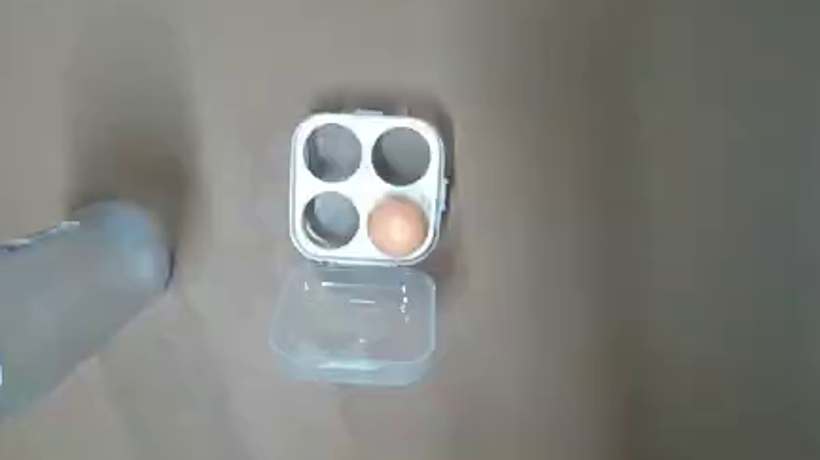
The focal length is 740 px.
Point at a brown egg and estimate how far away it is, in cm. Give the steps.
Pixel: (394, 222)
Opposite edges: (368, 227), (427, 227)
Size in the image = 427 − 368 = 59 px
Actual size ≈ 4.0 cm
Depth = focal length × actual size ÷ size in the image = 740 × 4.0 ÷ 59 = 50.2 cm
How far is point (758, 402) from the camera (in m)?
0.559
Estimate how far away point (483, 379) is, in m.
0.570
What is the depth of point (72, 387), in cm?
59.4
